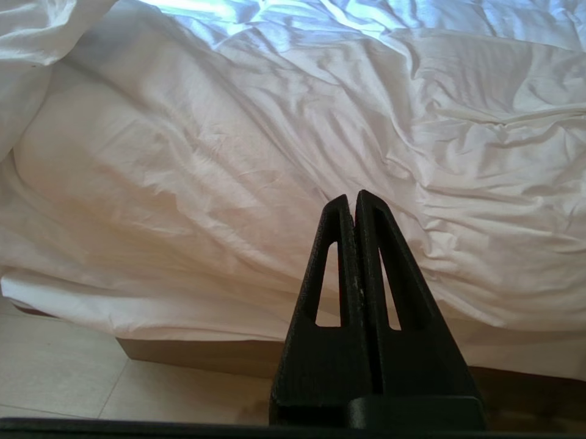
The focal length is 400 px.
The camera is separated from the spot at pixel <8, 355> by 916 mm.
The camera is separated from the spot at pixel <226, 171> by 414 mm.
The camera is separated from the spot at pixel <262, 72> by 529 mm.
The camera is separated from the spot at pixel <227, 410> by 797 mm.
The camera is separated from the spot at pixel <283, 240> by 402 mm.
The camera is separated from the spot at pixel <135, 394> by 833 mm.
